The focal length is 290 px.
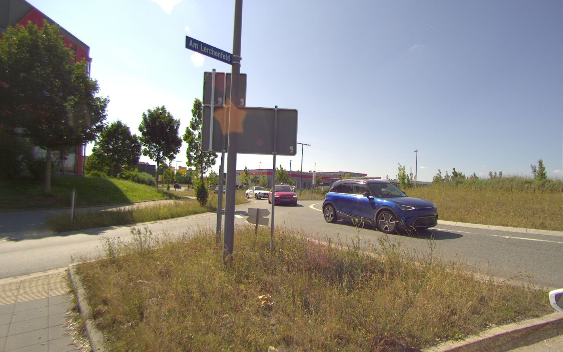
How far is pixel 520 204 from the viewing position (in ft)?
39.6

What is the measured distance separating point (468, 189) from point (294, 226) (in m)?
13.1

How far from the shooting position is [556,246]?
22.6ft

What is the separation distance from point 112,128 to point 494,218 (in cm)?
4638

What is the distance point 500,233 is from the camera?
860 cm

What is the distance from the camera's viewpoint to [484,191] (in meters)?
15.4

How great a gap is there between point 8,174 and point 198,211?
1124 centimetres

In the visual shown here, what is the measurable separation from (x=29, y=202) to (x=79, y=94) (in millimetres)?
5162

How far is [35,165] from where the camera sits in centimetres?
1640

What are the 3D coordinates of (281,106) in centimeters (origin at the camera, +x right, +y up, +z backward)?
(-5, 138, -583)

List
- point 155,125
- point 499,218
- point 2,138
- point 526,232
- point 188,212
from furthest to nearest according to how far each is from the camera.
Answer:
point 155,125, point 2,138, point 188,212, point 499,218, point 526,232

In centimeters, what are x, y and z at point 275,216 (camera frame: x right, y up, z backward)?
(-36, -156, -1207)

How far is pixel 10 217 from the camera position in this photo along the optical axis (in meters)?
9.98

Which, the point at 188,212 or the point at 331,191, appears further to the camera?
the point at 188,212

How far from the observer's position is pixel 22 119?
12332mm

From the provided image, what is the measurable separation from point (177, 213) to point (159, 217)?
148 centimetres

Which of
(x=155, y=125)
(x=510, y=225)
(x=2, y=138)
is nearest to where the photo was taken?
(x=510, y=225)

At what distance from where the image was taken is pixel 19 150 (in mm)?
16286

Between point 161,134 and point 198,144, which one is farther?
point 161,134

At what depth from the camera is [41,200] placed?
1344 cm

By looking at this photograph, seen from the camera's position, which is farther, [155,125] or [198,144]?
[155,125]

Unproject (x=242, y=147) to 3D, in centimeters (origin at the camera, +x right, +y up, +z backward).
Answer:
(-81, 57, -571)

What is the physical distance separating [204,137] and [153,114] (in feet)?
79.0
